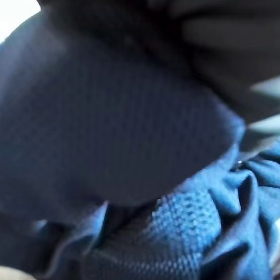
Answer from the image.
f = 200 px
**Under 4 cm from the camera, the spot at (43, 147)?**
nope

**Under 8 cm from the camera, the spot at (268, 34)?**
yep

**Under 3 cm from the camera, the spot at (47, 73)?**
nope

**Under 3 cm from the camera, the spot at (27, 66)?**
nope

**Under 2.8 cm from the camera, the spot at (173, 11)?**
nope

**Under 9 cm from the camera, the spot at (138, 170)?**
yep

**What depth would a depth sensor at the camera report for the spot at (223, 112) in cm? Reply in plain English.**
The range from the camera to the spot at (223, 112) is 5.9 cm.

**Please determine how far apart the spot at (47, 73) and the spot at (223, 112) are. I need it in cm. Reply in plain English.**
The vector from the spot at (47, 73) to the spot at (223, 112) has a length of 5.1 cm.

